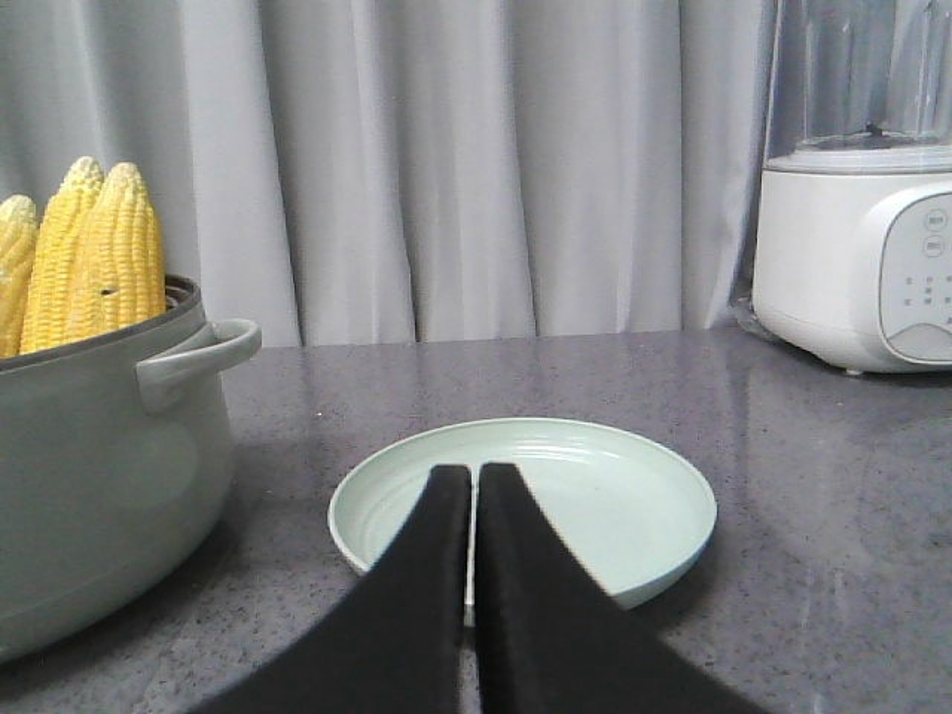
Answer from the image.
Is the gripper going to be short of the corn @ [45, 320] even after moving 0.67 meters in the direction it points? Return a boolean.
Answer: false
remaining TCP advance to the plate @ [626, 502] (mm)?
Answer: 244 millimeters
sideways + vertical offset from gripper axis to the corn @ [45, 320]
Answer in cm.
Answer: left by 22.8 centimeters and down by 6.6 centimeters
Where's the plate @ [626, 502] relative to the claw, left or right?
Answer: right
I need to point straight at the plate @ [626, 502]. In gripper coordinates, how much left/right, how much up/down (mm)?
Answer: right by 84 millimeters and down by 160 millimeters
